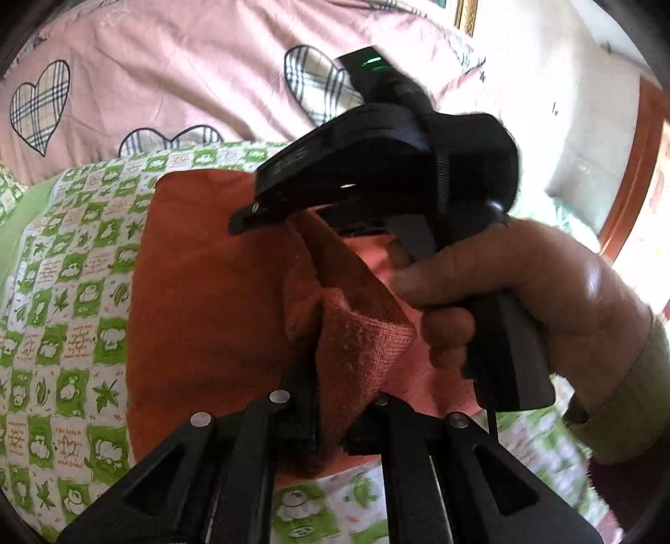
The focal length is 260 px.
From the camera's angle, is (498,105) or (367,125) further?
(498,105)

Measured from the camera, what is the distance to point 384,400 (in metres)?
0.083

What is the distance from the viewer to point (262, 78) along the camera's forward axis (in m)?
0.323

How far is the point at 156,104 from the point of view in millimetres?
274

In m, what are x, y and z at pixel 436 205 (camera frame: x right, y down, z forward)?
(0.044, -0.031, 0.096)

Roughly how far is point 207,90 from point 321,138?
1.227 feet

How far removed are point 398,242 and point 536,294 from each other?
0.224ft

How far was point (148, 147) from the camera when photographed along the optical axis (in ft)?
1.058

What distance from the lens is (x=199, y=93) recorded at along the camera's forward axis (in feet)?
0.958

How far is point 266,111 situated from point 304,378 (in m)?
0.444

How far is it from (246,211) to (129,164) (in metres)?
0.329

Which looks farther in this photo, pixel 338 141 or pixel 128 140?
pixel 128 140

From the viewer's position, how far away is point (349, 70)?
0.111 m

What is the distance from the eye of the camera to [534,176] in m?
0.787

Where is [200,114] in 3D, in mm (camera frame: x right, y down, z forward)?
(-215, -279, 325)

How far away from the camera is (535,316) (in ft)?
0.236

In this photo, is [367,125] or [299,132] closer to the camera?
[367,125]
